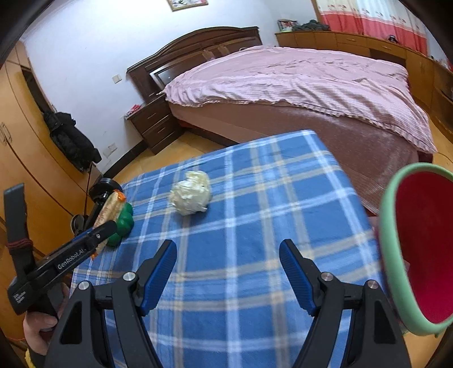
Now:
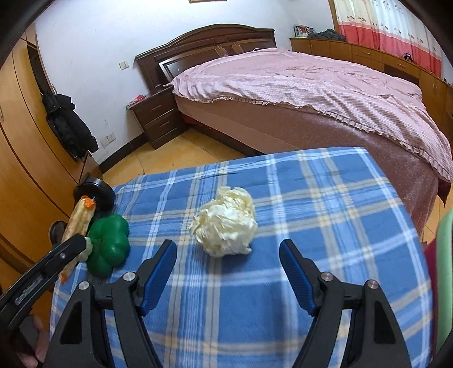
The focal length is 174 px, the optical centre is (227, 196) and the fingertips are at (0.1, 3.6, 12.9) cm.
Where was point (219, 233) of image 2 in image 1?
[182, 196]
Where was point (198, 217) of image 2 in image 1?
[173, 191]
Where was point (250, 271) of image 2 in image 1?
[207, 223]
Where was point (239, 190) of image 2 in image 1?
[199, 171]
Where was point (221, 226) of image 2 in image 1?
[182, 191]
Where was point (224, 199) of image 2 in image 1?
[187, 178]
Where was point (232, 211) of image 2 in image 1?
[189, 182]
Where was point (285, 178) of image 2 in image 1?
[238, 161]
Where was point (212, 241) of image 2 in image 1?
[179, 203]
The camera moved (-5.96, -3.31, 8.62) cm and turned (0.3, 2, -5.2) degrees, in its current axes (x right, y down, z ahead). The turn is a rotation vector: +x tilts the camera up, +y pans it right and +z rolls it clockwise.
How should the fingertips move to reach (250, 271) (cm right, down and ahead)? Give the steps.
Match in image 1: (207, 223)
Lens distortion: small
With the camera's turn undone = (207, 223) rotated by (-0.3, -2, 5.2) degrees = (198, 222)
Parallax in x = 198 − 250 = -52 px
Pixels from centre = 198 − 227 = -29 px
Depth = (focal length × move right − pixels from centre × move ahead) / parallax = (174 × (-5.96) − (-29) × 8.62) / (-52) = (-1037.04 − (-249.98)) / (-52) = -787.06 / (-52) = 15.1 cm
Right of the camera ≈ 2.2 cm
Down from the camera ≈ 7.1 cm
Offset = (right, down, depth) − fingertips = (2.2, 7.1, 15.1) − (0.1, 3.6, 12.9) = (2.1, 3.5, 2.2) cm
Between the fingers? no
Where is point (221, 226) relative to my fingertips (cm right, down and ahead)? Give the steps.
Match in image 1: (182, 191)
Lens distortion: small
With the camera's turn undone = (182, 191) rotated by (-0.3, -2, 5.2) degrees = (176, 187)
Parallax in x = 176 − 221 = -45 px
Pixels from centre = 176 − 227 = -51 px
Depth = (focal length × move right − pixels from centre × move ahead) / parallax = (174 × (-5.96) − (-51) × 8.62) / (-45) = (-1037.04 − (-439.62)) / (-45) = -597.42 / (-45) = 13.3 cm
Right of the camera = (x − centre x) × depth / focal length = (221 − 227) × 13.3 / 174 = -0.5 cm
Down from the camera = (y − centre y) × depth / focal length = (226 − 196) × 13.3 / 174 = 2.3 cm
Offset = (right, down, depth) − fingertips = (-0.5, 2.3, 13.3) − (0.1, 3.6, 12.9) = (-0.6, -1.3, 0.4) cm
Between the fingers? maybe
